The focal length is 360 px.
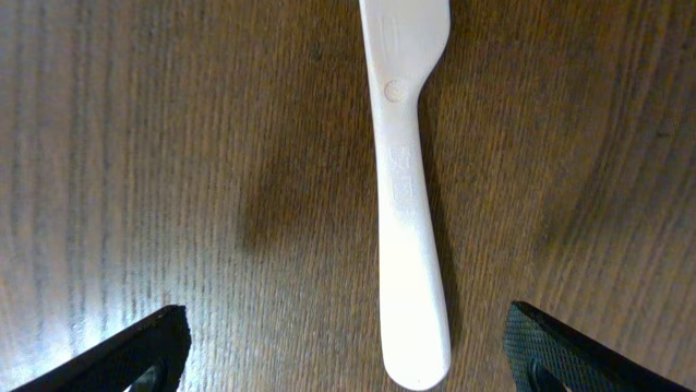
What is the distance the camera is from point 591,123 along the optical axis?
10.1cm

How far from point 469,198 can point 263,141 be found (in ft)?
0.208

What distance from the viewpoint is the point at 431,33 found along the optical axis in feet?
0.300

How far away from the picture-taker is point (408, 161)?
10.1 centimetres

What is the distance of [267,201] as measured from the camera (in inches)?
4.22

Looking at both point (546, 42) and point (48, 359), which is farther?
point (48, 359)

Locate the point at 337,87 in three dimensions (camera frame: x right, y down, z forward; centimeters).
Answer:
(-0.3, -3.0, 9.8)

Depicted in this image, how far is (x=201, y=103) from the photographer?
3.93 inches

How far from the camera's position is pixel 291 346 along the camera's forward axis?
0.121 m

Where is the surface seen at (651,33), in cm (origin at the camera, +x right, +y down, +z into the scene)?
(8.2, -4.4, 9.4)

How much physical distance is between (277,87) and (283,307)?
6.9 cm

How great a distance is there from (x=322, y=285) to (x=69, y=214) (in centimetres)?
8.2

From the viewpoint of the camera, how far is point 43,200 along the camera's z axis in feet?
0.353

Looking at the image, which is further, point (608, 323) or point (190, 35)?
point (608, 323)

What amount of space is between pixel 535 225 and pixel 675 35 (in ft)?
0.203

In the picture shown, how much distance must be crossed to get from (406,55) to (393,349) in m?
0.092

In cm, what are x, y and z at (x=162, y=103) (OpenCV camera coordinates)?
(-5.3, -2.6, 10.0)

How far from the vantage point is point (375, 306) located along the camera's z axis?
117 mm

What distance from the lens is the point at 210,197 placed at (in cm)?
10.7

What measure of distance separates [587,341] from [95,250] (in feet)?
0.445

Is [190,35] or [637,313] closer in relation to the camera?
[190,35]
